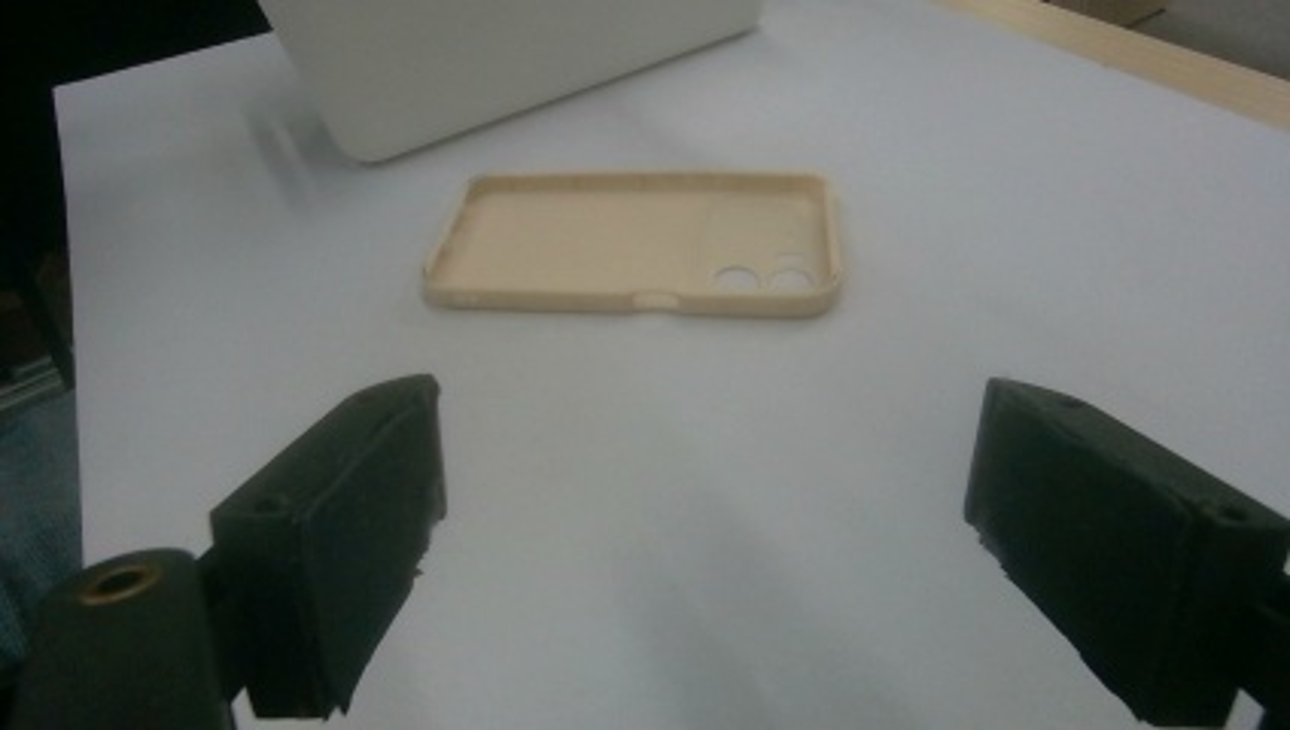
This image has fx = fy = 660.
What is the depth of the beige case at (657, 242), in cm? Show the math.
Actual size ≈ 17.1 cm
Endpoints: (443, 237), (838, 247)
Size in the image = √((838 − 443)² + (247 − 237)²) = 395 px
Depth = focal length × actual size ÷ size in the image = 660 × 17.1 ÷ 395 = 28.6 cm
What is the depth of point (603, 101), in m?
0.367
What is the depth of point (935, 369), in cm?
23.0
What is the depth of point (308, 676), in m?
0.065
